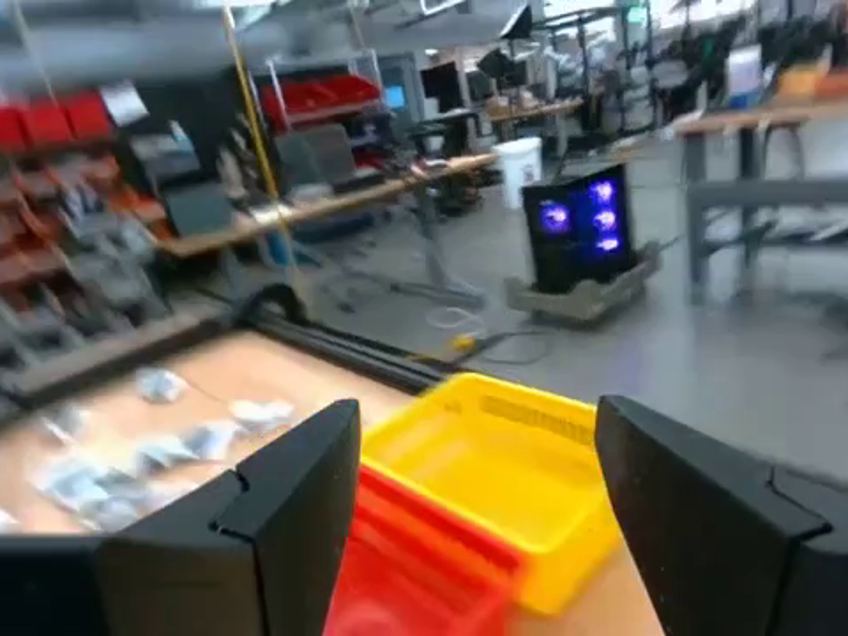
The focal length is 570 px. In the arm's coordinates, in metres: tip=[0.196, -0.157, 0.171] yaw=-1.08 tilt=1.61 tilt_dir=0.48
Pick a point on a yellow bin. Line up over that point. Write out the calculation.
Yellow bin: at (499, 449)
Spot straight below the gripper: below the image
Offset right in the image: about 0.008 m
Offset up in the image: about 0.244 m
Image right, in the arm's axes = (cos(yaw), sin(yaw)) = (cos(-1.08), sin(-1.08)) = (0.471, -0.882)
Image up, in the arm's axes = (-sin(yaw), cos(yaw)) = (0.882, 0.471)
Move = offset right * image right + offset up * image up = 0.008 * (0.471, -0.882) + 0.244 * (0.882, 0.471) = (0.219, 0.108) m
New position = tip + move = (0.196, -0.157) + (0.219, 0.108) = (0.415, -0.049) m
Distance to move = sqrt(0.219^2 + 0.108^2) = 0.244 m
Lined up to begin with (within 0.02 m)? 0.244 >= 0.02, so no
